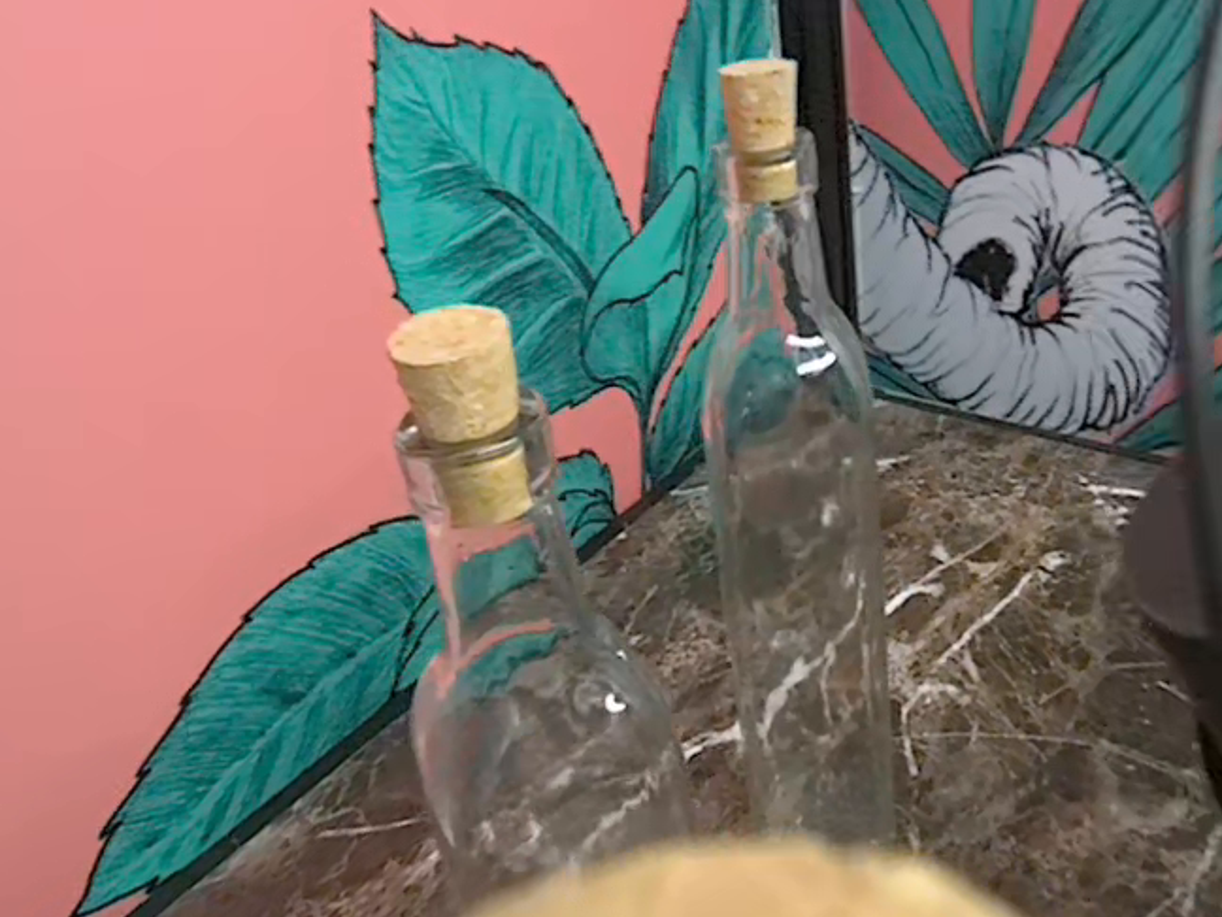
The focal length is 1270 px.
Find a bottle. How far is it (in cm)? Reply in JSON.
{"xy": [789, 370], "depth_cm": 38.9}
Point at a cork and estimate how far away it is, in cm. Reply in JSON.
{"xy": [762, 78], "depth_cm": 35.7}
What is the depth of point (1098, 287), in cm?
76.3
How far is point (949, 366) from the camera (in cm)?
85.5
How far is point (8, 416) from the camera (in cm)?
45.8
